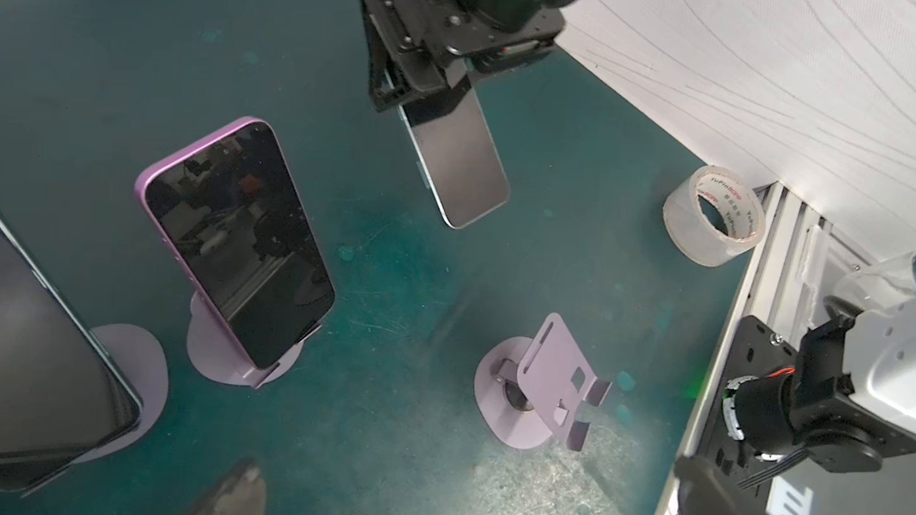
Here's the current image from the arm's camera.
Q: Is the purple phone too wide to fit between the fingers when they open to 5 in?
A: Nope.
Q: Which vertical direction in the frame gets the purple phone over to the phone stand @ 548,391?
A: down
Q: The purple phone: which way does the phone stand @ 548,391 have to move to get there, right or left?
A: left
